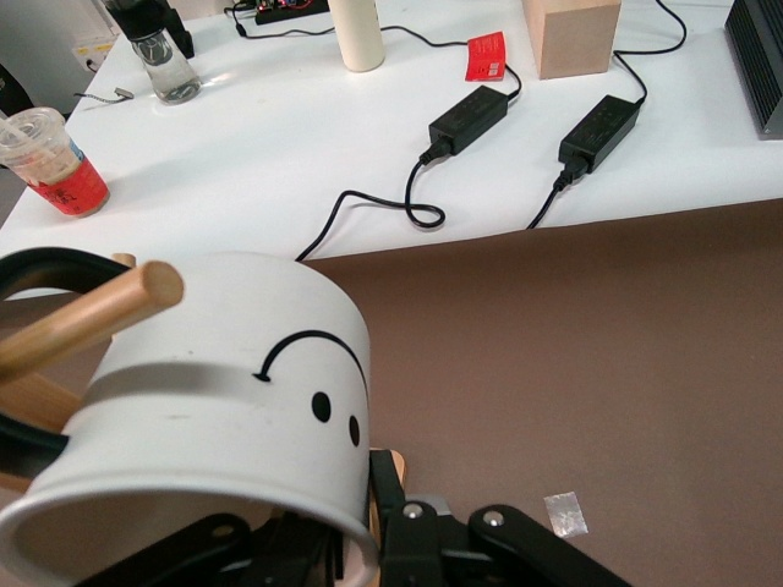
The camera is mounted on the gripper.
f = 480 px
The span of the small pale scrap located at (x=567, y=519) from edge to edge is 23 millimeters.
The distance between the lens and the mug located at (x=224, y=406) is 112 millimeters.
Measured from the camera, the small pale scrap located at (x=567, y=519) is 349 millimeters away.
